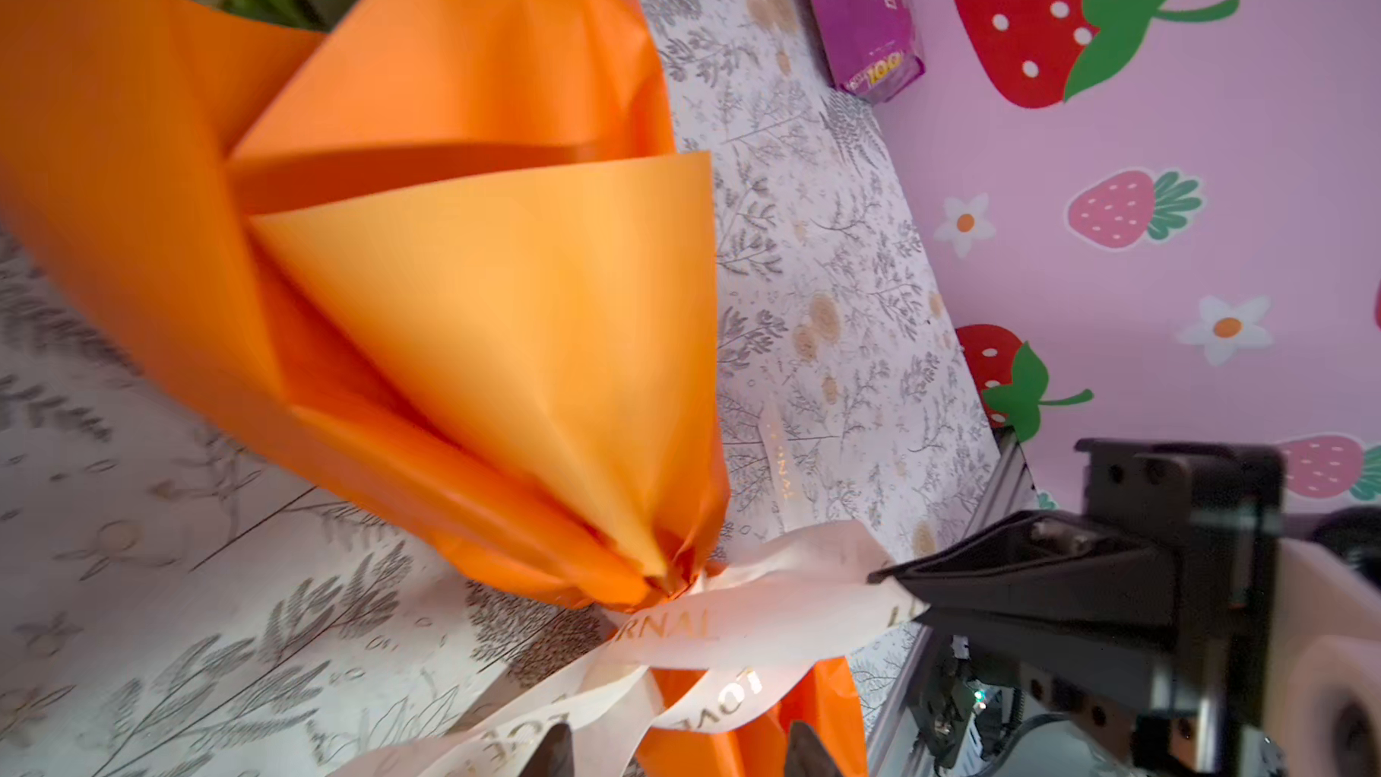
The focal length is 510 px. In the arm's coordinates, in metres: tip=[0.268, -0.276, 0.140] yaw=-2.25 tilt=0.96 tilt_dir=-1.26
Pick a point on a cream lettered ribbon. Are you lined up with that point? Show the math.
Cream lettered ribbon: at (793, 607)
Spot straight below the gripper: (463, 686)
Offset right in the picture ≈ 0.069 m
Offset up in the picture ≈ 0.025 m
Picture right, in the arm's axes = (cos(yaw), sin(yaw)) = (cos(-2.25), sin(-2.25)) = (-0.628, -0.778)
Picture up, in the arm's axes = (-sin(yaw), cos(yaw)) = (0.778, -0.628)
Move = offset right · picture right + offset up · picture up = 0.069 · (-0.628, -0.778) + 0.025 · (0.778, -0.628) = (-0.024, -0.069) m
Goal = tip + move = (0.268, -0.276) + (-0.024, -0.069) = (0.244, -0.345) m
Length of the move = √((-0.024)² + (-0.069)²) = 0.073 m
Lined up (within 0.02 m)? 0.073 ≥ 0.02, so no
